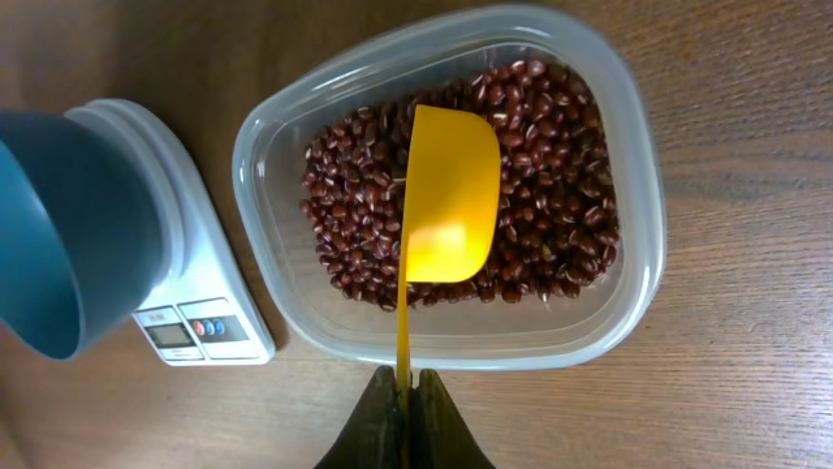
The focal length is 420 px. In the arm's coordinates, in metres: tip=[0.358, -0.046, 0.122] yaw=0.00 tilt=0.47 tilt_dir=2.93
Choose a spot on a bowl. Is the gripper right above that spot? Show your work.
Bowl: at (534, 334)
Where the gripper would land: (520, 247)
Gap right in the image ≈ 0.005 m
Gap up in the image ≈ -0.058 m
Image right, in the arm's axes = (cos(yaw), sin(yaw)) = (cos(0.00), sin(0.00)) = (1.000, 0.000)
Image up, in the arm's axes = (-sin(yaw), cos(yaw)) = (0.000, 1.000)
Move = gap right * image right + gap up * image up = 0.005 * (1.000, 0.000) + (-0.058) * (0.000, 1.000) = (0.005, -0.058) m
New position = tip + move = (0.358, -0.046) + (0.005, -0.058) = (0.363, -0.104) m
Distance to move = sqrt(0.005^2 + (-0.058)^2) = 0.058 m
Lined up (within 0.02 m)? 0.058 >= 0.02, so no
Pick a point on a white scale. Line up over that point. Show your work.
White scale: at (198, 318)
Where the gripper would land: (520, 247)
Gap right in the image ≈ -0.250 m
Gap up in the image ≈ -0.109 m
Image right, in the arm's axes = (cos(yaw), sin(yaw)) = (cos(0.00), sin(0.00)) = (1.000, 0.000)
Image up, in the arm's axes = (-sin(yaw), cos(yaw)) = (0.000, 1.000)
Move = gap right * image right + gap up * image up = -0.250 * (1.000, 0.000) + (-0.109) * (0.000, 1.000) = (-0.250, -0.109) m
New position = tip + move = (0.358, -0.046) + (-0.250, -0.109) = (0.108, -0.155) m
Distance to move = sqrt((-0.250)^2 + (-0.109)^2) = 0.273 m
Lined up before the move (within 0.02 m)? 0.273 >= 0.02, so no
